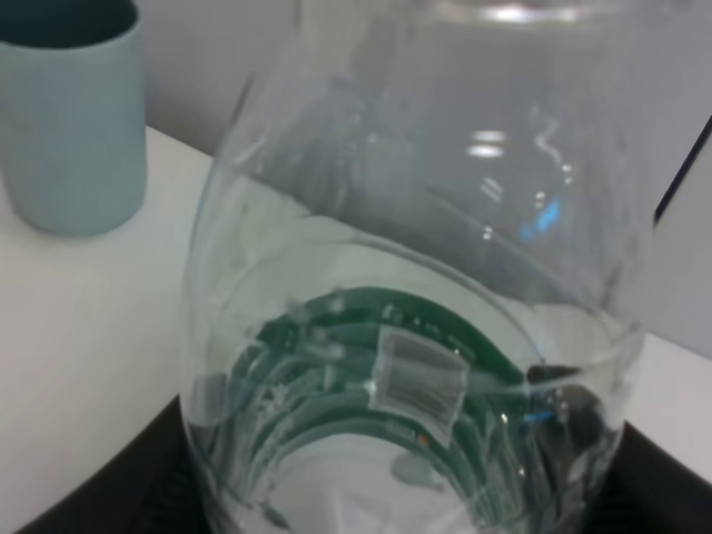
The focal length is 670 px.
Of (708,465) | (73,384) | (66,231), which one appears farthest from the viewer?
(66,231)

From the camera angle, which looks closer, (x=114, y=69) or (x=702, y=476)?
(x=702, y=476)

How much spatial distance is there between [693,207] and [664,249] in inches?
1.14

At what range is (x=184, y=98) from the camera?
433mm

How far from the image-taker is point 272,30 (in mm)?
373

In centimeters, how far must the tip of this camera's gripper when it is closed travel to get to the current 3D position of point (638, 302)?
29.0

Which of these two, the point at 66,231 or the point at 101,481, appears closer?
the point at 101,481

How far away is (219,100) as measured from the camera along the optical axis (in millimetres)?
418

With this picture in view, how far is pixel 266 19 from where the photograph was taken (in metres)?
0.371

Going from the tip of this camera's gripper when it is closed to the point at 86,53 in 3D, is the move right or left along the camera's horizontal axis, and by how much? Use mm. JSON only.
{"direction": "left", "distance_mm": 111}

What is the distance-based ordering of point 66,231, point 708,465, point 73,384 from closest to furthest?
point 708,465, point 73,384, point 66,231

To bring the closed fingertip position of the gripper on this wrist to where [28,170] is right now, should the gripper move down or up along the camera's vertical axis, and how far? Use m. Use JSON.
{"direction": "up", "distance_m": 0.077}

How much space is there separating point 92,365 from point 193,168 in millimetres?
165

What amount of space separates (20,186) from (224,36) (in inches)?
5.71

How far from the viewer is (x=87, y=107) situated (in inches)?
11.44

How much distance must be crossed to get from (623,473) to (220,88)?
14.08 inches

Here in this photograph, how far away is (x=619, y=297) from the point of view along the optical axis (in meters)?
0.369

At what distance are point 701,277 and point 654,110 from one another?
0.093 meters

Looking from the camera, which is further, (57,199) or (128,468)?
(57,199)

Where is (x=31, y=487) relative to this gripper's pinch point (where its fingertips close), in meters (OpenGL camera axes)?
(-0.044, 0.004, 0.037)

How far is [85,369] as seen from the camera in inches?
11.32

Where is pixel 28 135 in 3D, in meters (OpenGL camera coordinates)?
(-0.141, 0.059, -0.293)

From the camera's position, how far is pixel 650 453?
0.353 feet

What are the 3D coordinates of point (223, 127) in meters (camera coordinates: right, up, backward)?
(-0.083, 0.092, -0.429)

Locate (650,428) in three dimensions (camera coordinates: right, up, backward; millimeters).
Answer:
(45, -24, -104)

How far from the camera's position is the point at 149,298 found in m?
0.328

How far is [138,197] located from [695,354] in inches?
12.38
